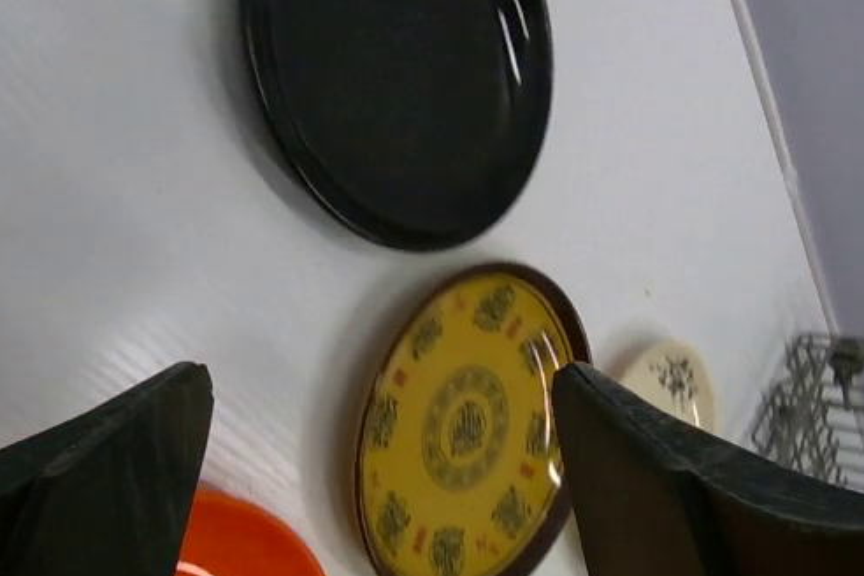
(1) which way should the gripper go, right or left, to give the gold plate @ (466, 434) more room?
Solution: Left.
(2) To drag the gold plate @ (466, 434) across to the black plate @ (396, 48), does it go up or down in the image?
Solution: Up.
